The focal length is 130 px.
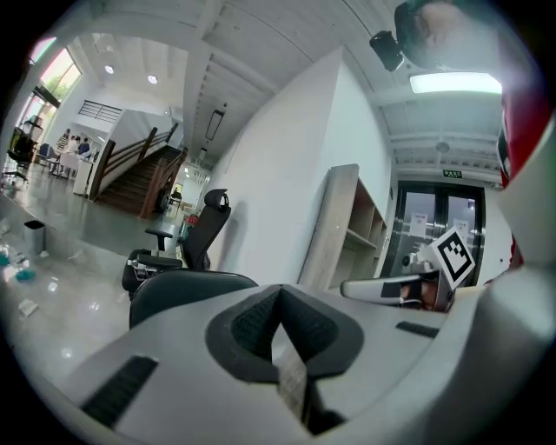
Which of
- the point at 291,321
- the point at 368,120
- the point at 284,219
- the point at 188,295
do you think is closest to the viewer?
the point at 291,321

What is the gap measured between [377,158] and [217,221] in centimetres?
142.3

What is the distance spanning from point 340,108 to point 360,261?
97.6 cm

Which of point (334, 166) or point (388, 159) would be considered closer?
point (334, 166)

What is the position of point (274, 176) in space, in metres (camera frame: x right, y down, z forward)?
(-0.018, -0.259, 0.728)

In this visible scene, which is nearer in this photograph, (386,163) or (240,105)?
(386,163)

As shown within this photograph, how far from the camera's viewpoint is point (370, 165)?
2.758ft

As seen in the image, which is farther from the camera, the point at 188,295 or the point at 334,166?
the point at 334,166

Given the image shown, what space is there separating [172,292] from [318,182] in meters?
0.598

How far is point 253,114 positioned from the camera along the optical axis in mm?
1967

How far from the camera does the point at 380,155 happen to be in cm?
101.3

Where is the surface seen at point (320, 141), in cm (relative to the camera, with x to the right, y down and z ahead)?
(18.7, -36.0, 51.4)

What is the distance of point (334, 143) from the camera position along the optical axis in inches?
21.04

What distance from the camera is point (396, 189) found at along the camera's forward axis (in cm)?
195.3

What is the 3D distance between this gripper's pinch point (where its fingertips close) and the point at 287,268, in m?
0.396

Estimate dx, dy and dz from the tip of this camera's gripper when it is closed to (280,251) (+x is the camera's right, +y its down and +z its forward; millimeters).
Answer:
(1, 71, 430)

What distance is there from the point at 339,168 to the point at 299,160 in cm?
19.5

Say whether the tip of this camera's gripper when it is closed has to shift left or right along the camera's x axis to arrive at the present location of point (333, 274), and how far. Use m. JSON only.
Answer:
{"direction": "right", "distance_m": 0.181}

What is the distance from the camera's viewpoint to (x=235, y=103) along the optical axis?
175.4cm

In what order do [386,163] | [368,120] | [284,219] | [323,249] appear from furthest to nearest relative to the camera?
[386,163] > [368,120] > [284,219] > [323,249]

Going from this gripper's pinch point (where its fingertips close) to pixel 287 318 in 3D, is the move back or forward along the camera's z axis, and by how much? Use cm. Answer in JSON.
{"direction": "back", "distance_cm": 2.1}

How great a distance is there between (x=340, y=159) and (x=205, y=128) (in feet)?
11.190

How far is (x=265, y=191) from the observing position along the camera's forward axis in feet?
2.529

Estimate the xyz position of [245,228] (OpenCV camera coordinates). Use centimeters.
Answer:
(-21.5, 4.1, 84.7)

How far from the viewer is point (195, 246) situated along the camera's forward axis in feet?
2.739

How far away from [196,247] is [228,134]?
116.44 inches

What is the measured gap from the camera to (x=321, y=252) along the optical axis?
46.5 cm
